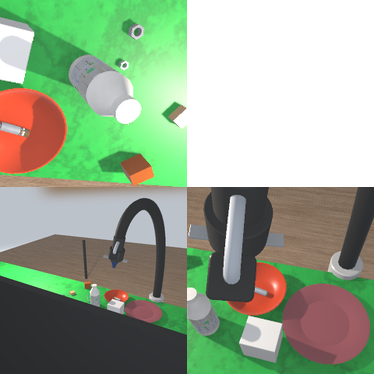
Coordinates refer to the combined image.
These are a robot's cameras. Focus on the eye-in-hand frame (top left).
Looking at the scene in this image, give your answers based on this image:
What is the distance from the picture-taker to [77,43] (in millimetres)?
392

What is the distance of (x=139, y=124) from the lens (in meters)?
0.495

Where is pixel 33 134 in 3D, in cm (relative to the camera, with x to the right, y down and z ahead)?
(-10.4, 7.2, 41.8)

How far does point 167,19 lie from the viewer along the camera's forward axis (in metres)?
0.431

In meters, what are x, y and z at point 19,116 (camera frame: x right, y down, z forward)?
(-0.124, 0.037, 0.396)

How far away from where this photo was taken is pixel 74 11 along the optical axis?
374 millimetres

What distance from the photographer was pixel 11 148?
410 millimetres

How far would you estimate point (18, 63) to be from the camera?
292mm

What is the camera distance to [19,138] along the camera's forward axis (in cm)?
41.1

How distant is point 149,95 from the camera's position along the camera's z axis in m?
0.476
